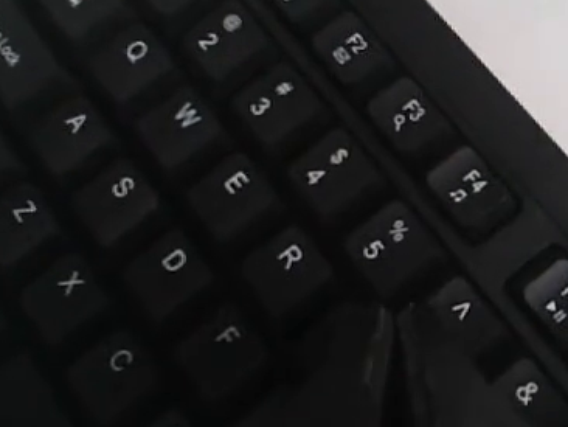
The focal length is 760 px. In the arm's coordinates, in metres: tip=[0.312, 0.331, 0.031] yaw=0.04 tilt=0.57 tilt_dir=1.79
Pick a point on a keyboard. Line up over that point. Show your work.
Keyboard: at (193, 132)
Where the gripper would land: (402, 393)
Error right in the image ≈ -0.044 m
Error up in the image ≈ 0.052 m
Image right, in the arm's axes = (cos(yaw), sin(yaw)) = (cos(0.04), sin(0.04)) = (0.999, 0.040)
Image up, in the arm's axes = (-sin(yaw), cos(yaw)) = (-0.040, 0.999)
Move = error right · image right + error up · image up = -0.044 · (0.999, 0.040) + 0.052 · (-0.040, 0.999) = (-0.046, 0.050) m
New position = tip + move = (0.312, 0.331) + (-0.046, 0.050) = (0.266, 0.381) m
Length of the move = √((-0.046)² + 0.050²) = 0.068 m
Lined up before the move (within 0.02 m)? 0.068 ≥ 0.02, so no
